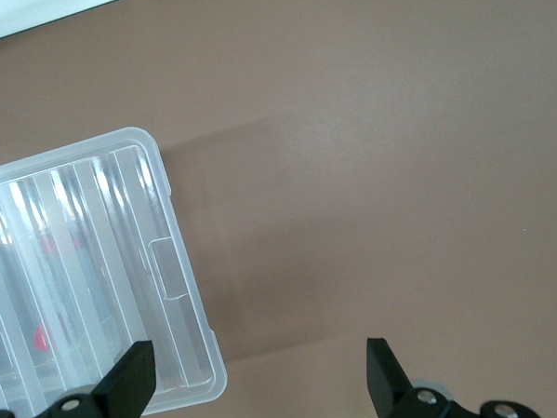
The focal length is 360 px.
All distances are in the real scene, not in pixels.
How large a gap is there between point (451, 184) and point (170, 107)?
51.5 centimetres

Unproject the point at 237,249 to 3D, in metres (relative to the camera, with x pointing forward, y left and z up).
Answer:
(0.665, 0.075, -0.074)

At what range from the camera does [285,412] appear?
0.692 meters

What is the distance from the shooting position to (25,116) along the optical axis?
2.202 feet

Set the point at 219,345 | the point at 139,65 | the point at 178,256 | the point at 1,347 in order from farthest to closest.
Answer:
the point at 219,345, the point at 139,65, the point at 1,347, the point at 178,256

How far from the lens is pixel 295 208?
649 mm

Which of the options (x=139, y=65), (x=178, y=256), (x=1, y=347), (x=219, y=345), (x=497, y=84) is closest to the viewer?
(x=178, y=256)

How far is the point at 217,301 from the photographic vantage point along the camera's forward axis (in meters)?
0.680

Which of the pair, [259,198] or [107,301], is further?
[259,198]

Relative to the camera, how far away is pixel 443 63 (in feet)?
1.976

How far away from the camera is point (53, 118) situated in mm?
667

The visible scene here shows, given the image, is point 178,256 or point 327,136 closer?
point 178,256

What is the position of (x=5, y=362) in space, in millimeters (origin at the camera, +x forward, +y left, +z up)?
(533, 405, -228)

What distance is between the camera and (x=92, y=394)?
112 millimetres

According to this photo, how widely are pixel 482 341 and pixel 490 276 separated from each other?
0.124 meters

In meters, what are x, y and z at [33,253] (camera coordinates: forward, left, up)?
(0.517, 0.351, -0.064)

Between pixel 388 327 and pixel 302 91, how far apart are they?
45.3cm

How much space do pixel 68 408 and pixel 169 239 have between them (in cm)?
40.4

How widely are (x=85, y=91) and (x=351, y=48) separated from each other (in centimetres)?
48.2

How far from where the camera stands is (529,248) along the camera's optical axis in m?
0.622

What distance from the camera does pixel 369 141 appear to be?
62.6cm

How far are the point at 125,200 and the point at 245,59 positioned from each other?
12.54 inches
